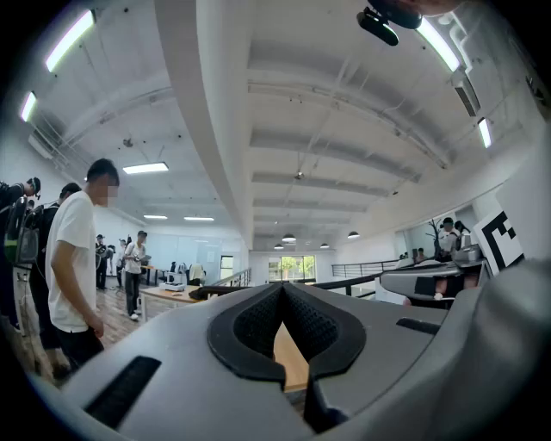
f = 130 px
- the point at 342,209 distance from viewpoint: 5.93 m
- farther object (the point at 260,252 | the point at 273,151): the point at 260,252
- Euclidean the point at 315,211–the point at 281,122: 4.42 m
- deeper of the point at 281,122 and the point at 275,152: the point at 275,152
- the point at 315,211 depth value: 6.06 m
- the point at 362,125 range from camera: 2.18 m
